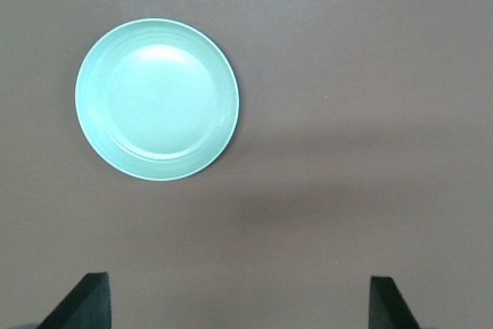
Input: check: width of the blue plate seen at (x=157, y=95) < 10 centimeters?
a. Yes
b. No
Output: b. No
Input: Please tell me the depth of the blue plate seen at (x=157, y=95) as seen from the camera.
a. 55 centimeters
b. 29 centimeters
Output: a. 55 centimeters
